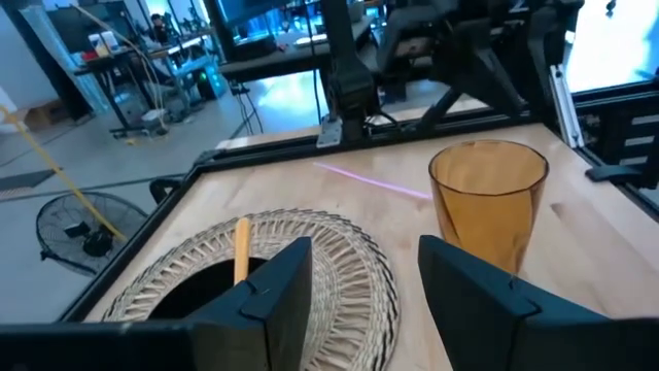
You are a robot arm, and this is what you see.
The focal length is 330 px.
Laterally, the cup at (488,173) lies away from the gripper tips by 5.1in right.
